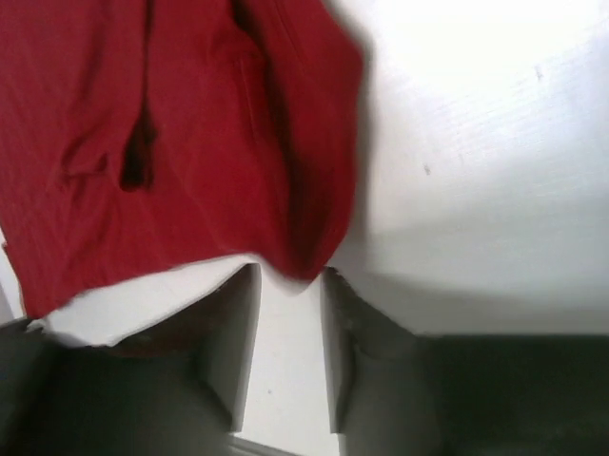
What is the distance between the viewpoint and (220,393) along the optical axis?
0.314 ft

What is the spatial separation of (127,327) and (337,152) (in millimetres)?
290

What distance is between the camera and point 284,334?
0.20m

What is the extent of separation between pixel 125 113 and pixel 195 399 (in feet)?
0.64

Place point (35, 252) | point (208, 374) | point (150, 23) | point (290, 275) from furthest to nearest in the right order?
point (35, 252), point (150, 23), point (290, 275), point (208, 374)

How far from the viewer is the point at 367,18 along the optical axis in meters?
0.12

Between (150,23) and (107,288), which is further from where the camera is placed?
(107,288)

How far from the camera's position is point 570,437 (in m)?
0.03

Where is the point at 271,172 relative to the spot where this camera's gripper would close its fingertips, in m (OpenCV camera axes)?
(-0.007, -0.041, -0.004)

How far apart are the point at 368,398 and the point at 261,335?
0.504ft

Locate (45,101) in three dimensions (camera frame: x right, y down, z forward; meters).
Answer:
(-0.203, -0.104, 0.289)

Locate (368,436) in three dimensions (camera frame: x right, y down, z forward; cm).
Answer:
(1.3, 4.0, 7.4)

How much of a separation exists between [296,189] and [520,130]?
0.254ft

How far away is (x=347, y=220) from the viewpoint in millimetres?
141

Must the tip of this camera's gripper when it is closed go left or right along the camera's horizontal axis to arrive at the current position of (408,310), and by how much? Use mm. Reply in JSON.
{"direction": "right", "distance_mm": 46}

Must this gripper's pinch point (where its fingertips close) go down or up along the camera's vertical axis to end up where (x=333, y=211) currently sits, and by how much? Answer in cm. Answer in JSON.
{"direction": "up", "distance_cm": 2.5}

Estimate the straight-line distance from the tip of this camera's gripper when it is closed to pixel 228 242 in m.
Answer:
0.04

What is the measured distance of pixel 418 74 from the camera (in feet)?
0.38

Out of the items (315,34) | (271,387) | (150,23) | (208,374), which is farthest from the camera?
(271,387)

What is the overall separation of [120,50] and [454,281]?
0.686ft

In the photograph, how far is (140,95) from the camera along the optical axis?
0.667 ft

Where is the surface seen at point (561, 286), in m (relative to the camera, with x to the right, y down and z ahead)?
(0.075, 0.015, 0.108)

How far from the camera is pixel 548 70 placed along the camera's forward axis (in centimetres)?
9.6

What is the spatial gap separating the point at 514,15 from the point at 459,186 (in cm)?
4.8

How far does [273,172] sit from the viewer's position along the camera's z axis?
146 mm

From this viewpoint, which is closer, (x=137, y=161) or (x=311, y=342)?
(x=311, y=342)

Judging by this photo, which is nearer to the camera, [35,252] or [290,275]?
[290,275]
